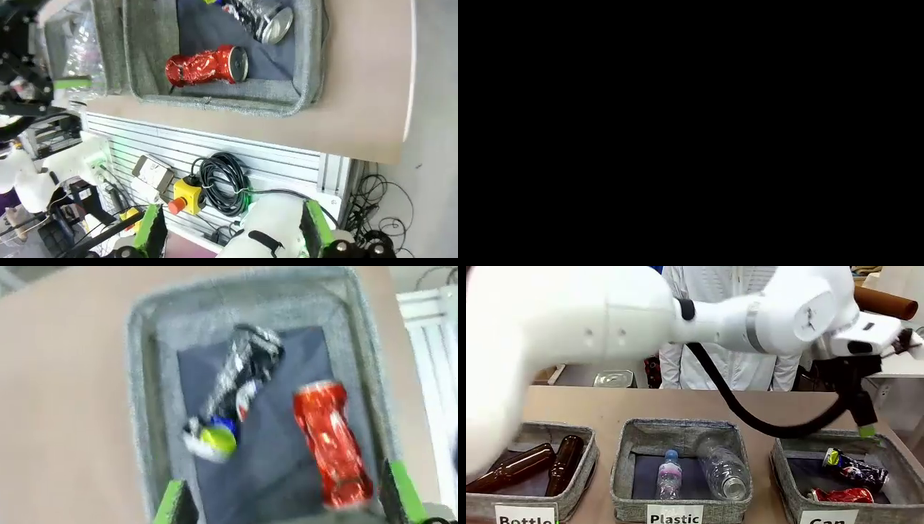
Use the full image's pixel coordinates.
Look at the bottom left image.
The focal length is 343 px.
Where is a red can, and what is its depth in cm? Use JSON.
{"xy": [332, 451], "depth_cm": 31.4}
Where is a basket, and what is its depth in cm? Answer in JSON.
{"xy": [149, 394], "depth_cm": 30.8}
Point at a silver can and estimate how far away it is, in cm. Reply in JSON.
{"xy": [238, 379], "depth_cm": 31.6}
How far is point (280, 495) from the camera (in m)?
0.35
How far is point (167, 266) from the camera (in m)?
0.39
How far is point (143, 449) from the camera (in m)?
0.28
